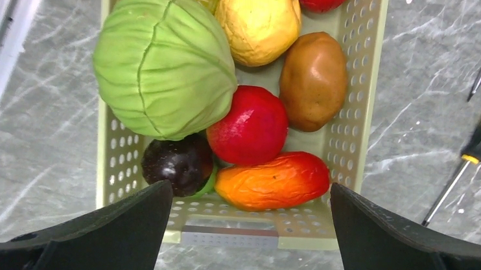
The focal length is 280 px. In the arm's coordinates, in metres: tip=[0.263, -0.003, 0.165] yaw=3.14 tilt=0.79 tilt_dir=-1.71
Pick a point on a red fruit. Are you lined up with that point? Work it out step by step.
Red fruit: at (246, 136)
Where the gripper would land if lowered straight down: (239, 162)
Offset right in the picture ≈ 0.005 m
Offset up in the picture ≈ 0.023 m
Picture right, in the arm's axes = (cos(yaw), sin(yaw)) = (cos(3.14), sin(3.14)) = (-1.000, 0.002)
Picture up, in the arm's axes = (-sin(yaw), cos(yaw)) = (-0.002, -1.000)
Move = offset right · picture right + offset up · picture up = 0.005 · (-1.000, 0.002) + 0.023 · (-0.002, -1.000) = (-0.005, -0.023) m
Target = tip + move = (0.263, -0.003) + (-0.005, -0.023) = (0.258, -0.026) m
Length of the move = √((-0.005)² + (-0.023)²) = 0.024 m
Lined up (within 0.02 m)? 0.024 ≥ 0.02, so no
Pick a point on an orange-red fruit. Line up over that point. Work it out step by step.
Orange-red fruit: at (279, 184)
Where the gripper would land if lowered straight down: (239, 162)
Offset right in the picture ≈ 0.037 m
Offset up in the picture ≈ -0.021 m
Picture right, in the arm's axes = (cos(yaw), sin(yaw)) = (cos(3.14), sin(3.14)) = (-1.000, 0.002)
Picture up, in the arm's axes = (-sin(yaw), cos(yaw)) = (-0.002, -1.000)
Move = offset right · picture right + offset up · picture up = 0.037 · (-1.000, 0.002) + (-0.021) · (-0.002, -1.000) = (-0.037, 0.021) m
Target = tip + move = (0.263, -0.003) + (-0.037, 0.021) = (0.226, 0.018) m
Length of the move = √((-0.037)² + 0.021²) = 0.043 m
Lined up before the move (within 0.02 m)? 0.043 ≥ 0.02, so no
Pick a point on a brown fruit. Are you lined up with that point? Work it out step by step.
Brown fruit: at (313, 78)
Where the gripper would land if lowered straight down: (239, 162)
Offset right in the picture ≈ 0.063 m
Offset up in the picture ≈ 0.074 m
Picture right, in the arm's axes = (cos(yaw), sin(yaw)) = (cos(3.14), sin(3.14)) = (-1.000, 0.002)
Picture up, in the arm's axes = (-sin(yaw), cos(yaw)) = (-0.002, -1.000)
Move = offset right · picture right + offset up · picture up = 0.063 · (-1.000, 0.002) + 0.074 · (-0.002, -1.000) = (-0.063, -0.074) m
Target = tip + move = (0.263, -0.003) + (-0.063, -0.074) = (0.200, -0.077) m
Length of the move = √((-0.063)² + (-0.074)²) = 0.097 m
Lined up (within 0.02 m)? 0.097 ≥ 0.02, so no
